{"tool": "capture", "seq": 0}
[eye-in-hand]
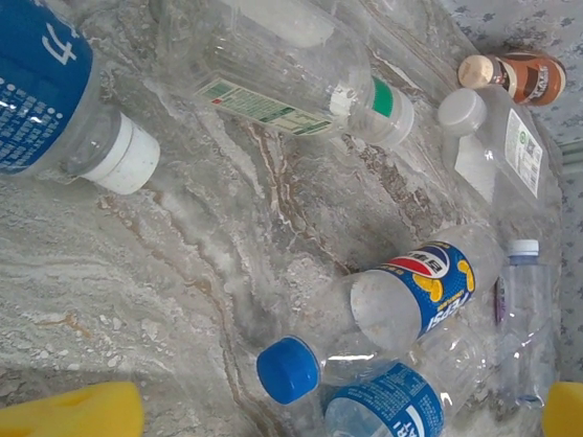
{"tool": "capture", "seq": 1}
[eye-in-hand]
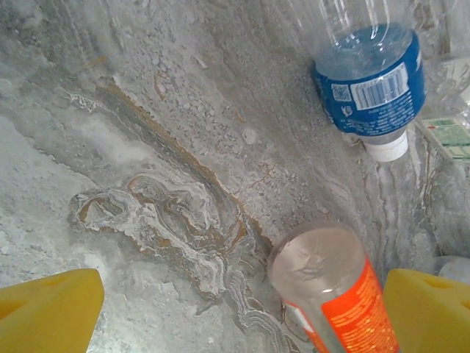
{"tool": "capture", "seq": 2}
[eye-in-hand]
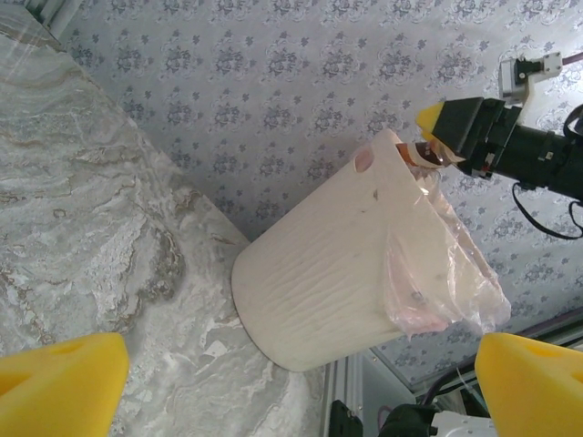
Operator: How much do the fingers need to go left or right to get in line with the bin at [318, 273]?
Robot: 0.9in right
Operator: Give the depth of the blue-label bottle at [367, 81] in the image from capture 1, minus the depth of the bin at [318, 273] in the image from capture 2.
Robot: -10.9in
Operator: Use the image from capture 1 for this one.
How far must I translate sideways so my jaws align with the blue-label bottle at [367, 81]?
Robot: 2.7in right
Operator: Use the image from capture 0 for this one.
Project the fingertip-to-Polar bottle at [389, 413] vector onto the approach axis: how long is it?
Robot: Approximately 4.1in
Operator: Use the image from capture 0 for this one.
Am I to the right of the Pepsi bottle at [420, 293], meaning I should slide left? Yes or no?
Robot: No
